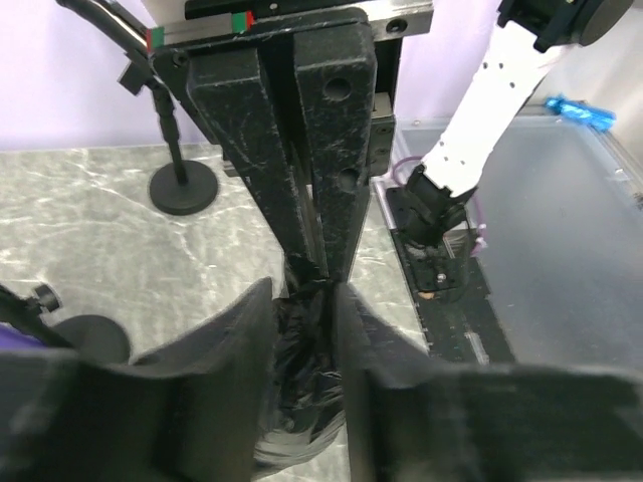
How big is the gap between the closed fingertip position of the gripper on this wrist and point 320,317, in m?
0.02

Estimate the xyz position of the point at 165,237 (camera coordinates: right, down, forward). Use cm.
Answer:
(-23.3, -0.9, 58.9)

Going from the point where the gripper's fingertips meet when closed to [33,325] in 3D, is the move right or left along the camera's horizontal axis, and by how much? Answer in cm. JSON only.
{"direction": "left", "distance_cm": 26.9}

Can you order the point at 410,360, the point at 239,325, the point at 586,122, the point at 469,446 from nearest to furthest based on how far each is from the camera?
the point at 469,446
the point at 410,360
the point at 239,325
the point at 586,122

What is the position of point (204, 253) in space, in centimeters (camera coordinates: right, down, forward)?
(-17.1, 1.5, 58.1)

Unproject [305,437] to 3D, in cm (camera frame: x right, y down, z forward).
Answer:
(-0.7, 9.1, 18.3)

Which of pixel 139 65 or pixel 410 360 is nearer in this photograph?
pixel 410 360

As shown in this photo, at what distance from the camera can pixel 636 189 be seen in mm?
764

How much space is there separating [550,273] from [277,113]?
64.3 cm

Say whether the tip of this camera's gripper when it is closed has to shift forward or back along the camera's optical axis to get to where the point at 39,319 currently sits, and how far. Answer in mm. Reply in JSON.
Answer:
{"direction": "forward", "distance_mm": 227}

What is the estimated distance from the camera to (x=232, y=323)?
10.0 cm

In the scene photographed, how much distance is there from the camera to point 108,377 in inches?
1.54

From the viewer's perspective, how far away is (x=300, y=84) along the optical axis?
0.335 ft

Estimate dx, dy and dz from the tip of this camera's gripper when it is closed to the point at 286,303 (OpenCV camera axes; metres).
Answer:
(-0.008, 0.007, 0.010)

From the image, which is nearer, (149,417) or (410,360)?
(149,417)

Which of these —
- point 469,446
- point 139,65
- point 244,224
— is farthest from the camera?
point 244,224

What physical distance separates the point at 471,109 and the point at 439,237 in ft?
0.70

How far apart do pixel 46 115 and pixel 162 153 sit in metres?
0.19

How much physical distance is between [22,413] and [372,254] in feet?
1.94

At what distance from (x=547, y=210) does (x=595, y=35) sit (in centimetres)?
42.7

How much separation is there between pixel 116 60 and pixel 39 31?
0.10m

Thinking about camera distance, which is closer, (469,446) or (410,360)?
(469,446)

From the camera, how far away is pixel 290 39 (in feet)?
0.34

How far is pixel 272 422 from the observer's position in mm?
174

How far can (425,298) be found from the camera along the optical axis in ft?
1.89

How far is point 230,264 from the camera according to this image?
0.57 meters

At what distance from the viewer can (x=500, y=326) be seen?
56.2 centimetres
